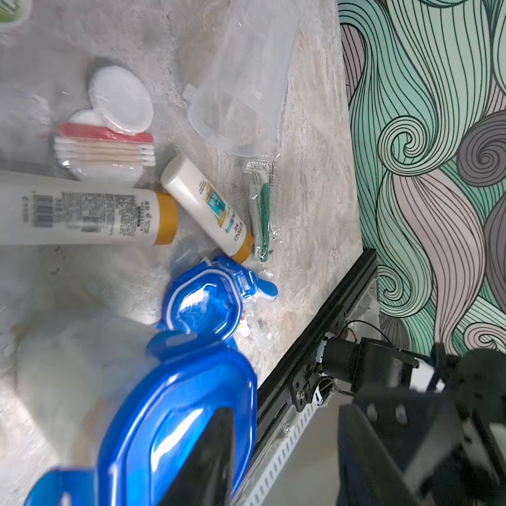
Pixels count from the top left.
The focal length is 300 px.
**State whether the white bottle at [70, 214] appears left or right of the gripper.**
left

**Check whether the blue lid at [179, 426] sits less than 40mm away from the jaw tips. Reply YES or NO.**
NO

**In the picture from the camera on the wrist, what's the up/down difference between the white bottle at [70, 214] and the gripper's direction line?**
up by 21mm

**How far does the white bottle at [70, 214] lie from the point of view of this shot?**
approximately 189mm

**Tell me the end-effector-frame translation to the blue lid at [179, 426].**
left by 45mm, down by 33mm, forward by 19mm

